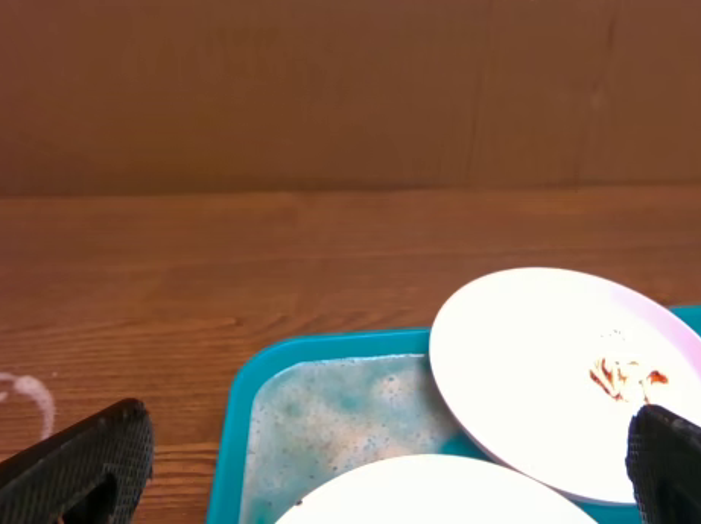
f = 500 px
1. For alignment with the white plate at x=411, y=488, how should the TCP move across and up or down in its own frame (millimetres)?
Right: 9 mm and down: 113 mm
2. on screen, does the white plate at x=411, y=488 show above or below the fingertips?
Below
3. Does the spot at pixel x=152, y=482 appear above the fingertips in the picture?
No
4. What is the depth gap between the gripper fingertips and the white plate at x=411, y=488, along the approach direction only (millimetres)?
Roughly 75 mm
